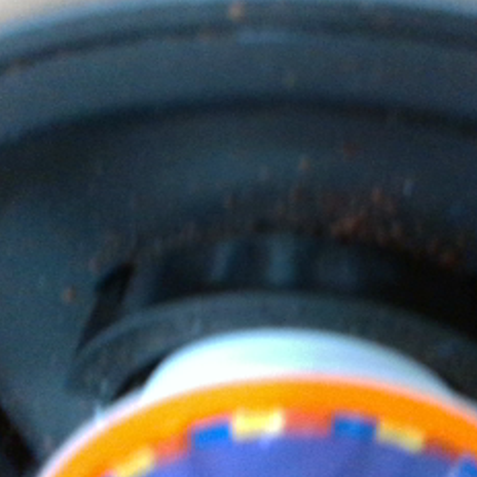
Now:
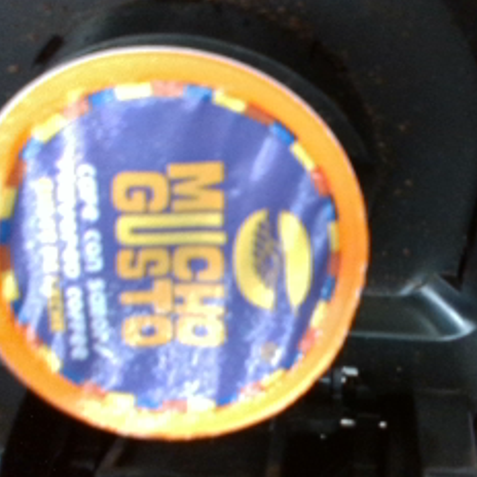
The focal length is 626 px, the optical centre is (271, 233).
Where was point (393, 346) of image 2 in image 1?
out of view
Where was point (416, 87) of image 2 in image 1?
out of view
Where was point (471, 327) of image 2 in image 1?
out of view
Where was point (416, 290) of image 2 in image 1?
out of view
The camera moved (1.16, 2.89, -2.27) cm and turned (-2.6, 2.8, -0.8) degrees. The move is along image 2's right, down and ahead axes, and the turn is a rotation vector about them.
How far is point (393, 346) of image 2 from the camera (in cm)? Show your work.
Same point in image 1: out of view, so can't triangulate
Estimated depth: about 12.5 cm
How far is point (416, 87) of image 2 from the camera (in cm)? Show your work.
Same point in image 1: out of view, so can't triangulate
Estimated depth: about 9.2 cm
